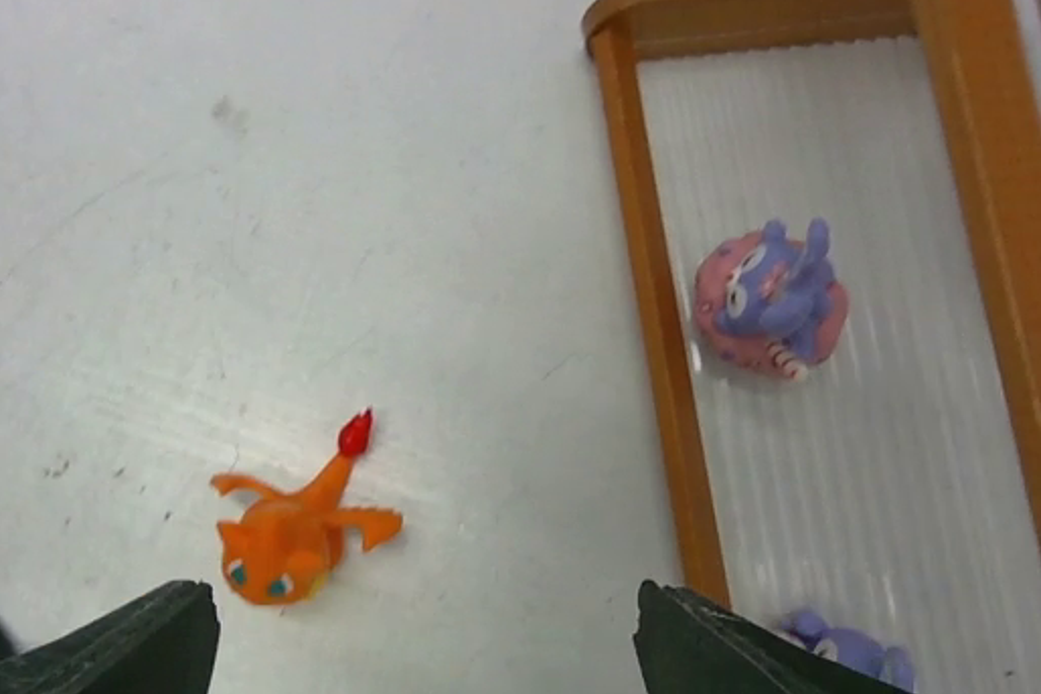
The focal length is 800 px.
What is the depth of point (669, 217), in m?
0.353
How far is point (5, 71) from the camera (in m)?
0.359
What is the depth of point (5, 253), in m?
0.347
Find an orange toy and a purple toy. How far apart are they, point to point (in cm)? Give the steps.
Orange toy: at (282, 549), depth ≈ 27.2 cm
Purple toy: at (894, 660), depth ≈ 27.6 cm
Difference in the image plane ≈ 21.6 cm
Depth difference = 27.6 - 27.2 = 0.4 cm
Straight-line distance = √(difference in the image plane² + depth difference²) = √(21.6² + 0.4²) = 21.6 cm
